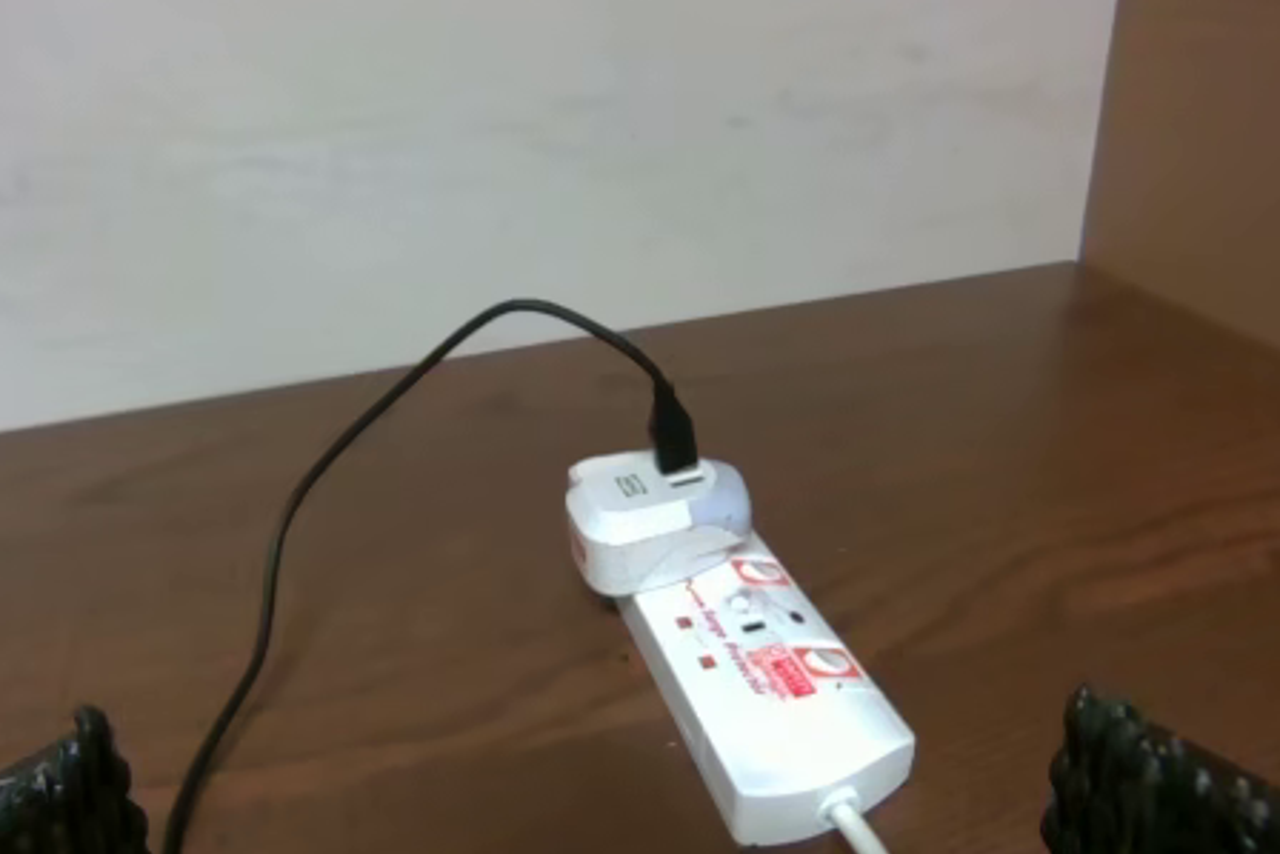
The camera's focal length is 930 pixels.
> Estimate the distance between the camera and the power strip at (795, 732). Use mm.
286 millimeters
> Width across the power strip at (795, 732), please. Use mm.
63 millimeters
